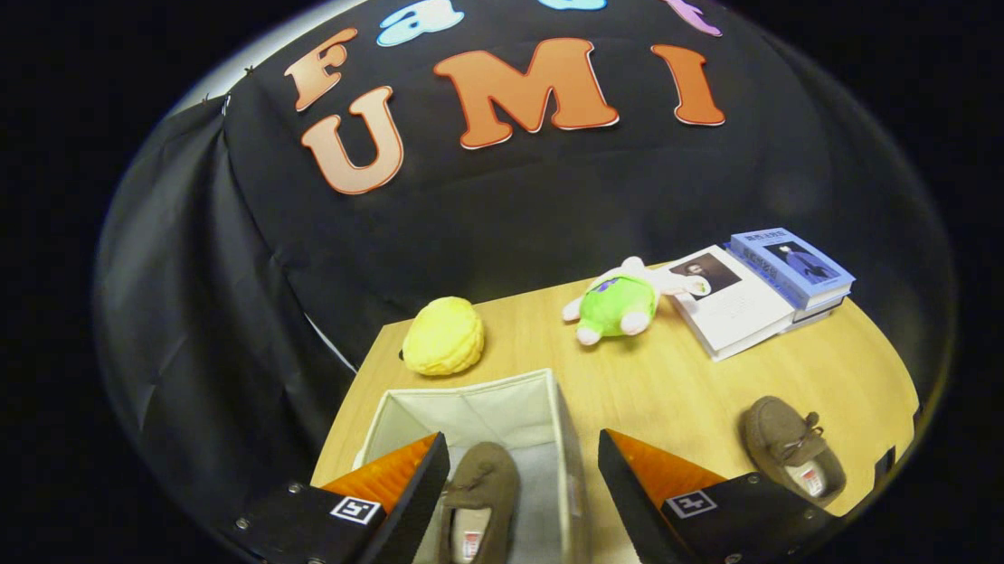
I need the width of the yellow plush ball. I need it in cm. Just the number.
14.3
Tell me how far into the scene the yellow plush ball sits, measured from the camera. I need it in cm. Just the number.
48.8
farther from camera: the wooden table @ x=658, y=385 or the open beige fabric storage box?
wooden table
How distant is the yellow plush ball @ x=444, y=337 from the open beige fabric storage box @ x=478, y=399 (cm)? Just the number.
22.3
